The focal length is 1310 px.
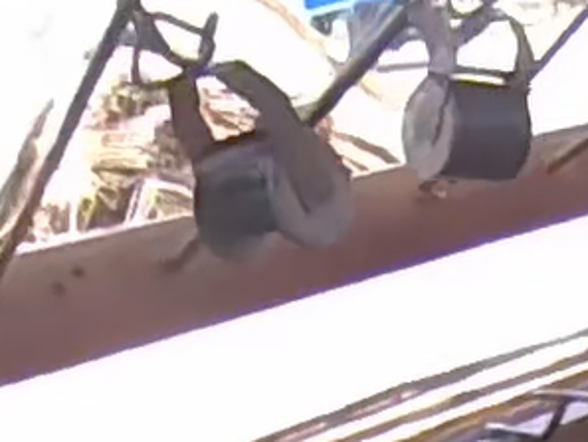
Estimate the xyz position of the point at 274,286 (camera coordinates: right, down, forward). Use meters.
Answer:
(-0.013, 0.042, 0.847)

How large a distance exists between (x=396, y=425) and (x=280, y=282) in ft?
0.475

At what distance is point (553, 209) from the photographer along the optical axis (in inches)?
36.20

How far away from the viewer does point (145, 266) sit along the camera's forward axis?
771 millimetres

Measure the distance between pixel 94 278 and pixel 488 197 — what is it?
290 mm

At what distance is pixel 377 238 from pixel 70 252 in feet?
0.752

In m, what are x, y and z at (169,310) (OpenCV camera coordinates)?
(-0.076, 0.054, 0.791)

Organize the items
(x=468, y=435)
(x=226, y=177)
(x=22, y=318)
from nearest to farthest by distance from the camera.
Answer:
(x=226, y=177)
(x=22, y=318)
(x=468, y=435)

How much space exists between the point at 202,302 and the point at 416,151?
9.59 inches

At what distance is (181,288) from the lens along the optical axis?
79.2cm

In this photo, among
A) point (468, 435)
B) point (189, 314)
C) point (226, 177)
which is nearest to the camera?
point (226, 177)

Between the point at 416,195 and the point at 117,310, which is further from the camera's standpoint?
the point at 416,195

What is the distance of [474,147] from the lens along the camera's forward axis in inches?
23.73

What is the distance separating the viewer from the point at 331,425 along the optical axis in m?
0.878

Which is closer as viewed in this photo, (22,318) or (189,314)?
(22,318)

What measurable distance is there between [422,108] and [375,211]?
0.260m

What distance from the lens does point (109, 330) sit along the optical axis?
2.486 ft

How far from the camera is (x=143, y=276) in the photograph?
2.528 ft

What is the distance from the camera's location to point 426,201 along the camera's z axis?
2.852 ft

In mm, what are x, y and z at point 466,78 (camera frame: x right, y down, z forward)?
(77, -64, 589)

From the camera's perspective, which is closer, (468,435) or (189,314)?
(189,314)

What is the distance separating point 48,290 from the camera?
0.707m

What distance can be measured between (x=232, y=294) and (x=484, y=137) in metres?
0.270
